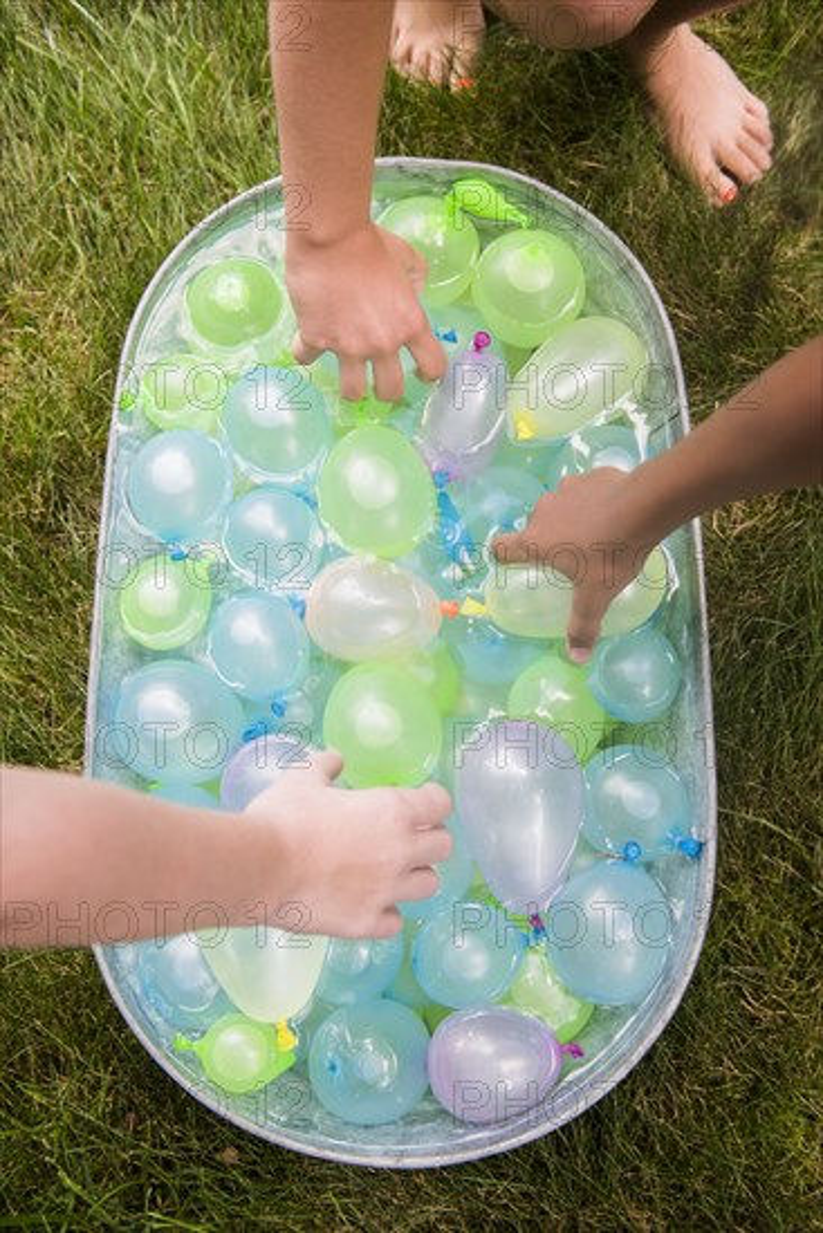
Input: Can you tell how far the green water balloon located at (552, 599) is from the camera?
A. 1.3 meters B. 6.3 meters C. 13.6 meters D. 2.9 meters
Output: A
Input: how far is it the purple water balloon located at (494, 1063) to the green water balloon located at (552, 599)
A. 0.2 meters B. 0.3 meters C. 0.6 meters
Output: B
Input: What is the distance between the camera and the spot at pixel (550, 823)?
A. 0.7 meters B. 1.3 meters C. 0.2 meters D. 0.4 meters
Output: B
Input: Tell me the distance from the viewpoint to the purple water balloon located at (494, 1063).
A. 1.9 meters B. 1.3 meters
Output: B
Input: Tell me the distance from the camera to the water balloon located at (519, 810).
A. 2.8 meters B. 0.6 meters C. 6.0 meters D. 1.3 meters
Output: D
